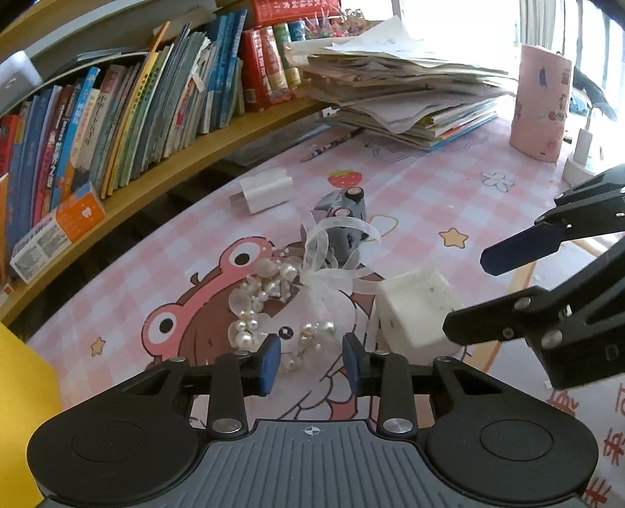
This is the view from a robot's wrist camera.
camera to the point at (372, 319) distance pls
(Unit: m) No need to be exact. 0.19
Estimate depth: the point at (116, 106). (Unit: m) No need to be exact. 0.27
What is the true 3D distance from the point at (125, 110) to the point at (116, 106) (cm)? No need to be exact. 2
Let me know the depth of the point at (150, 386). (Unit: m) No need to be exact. 0.08
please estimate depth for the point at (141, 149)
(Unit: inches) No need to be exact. 13
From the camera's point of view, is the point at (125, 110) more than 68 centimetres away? nope
